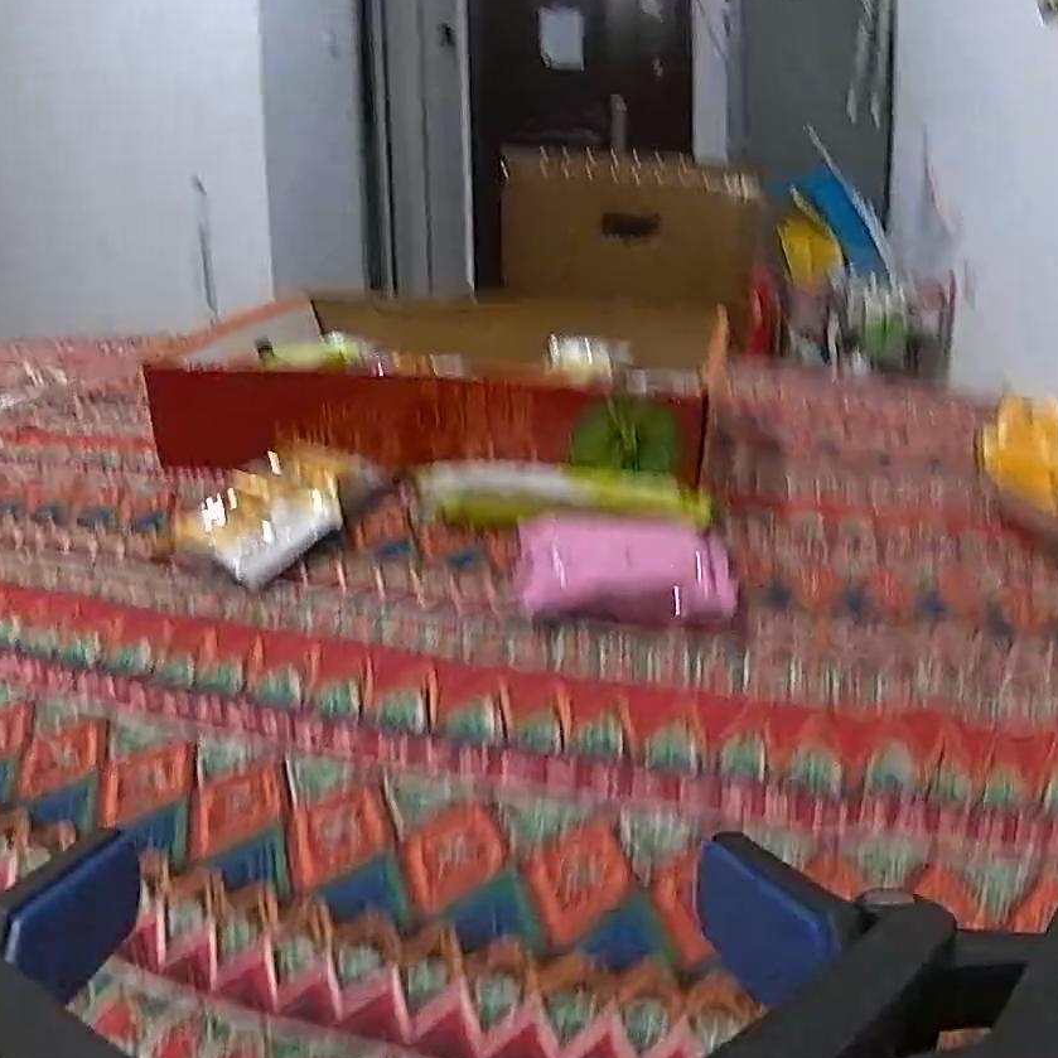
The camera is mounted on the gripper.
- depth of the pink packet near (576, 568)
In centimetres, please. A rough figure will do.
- Its depth is about 39 cm.
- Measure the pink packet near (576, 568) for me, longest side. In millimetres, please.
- I make the pink packet near (576, 568) about 91 mm.
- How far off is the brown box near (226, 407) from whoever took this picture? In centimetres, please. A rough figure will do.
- It's 53 cm away.
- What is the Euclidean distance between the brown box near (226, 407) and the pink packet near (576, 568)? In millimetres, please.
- Around 251 mm, point to point.
